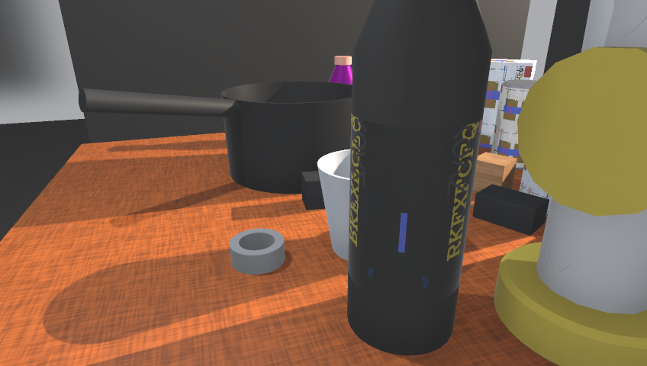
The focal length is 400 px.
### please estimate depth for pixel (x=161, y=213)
458 millimetres

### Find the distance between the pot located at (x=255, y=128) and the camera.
487 millimetres

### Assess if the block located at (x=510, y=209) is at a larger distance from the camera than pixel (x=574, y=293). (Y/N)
Y

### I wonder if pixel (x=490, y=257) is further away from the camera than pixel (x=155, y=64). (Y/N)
N

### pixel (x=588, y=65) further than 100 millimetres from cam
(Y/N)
Y

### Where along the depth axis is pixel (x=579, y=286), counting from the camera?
250 millimetres

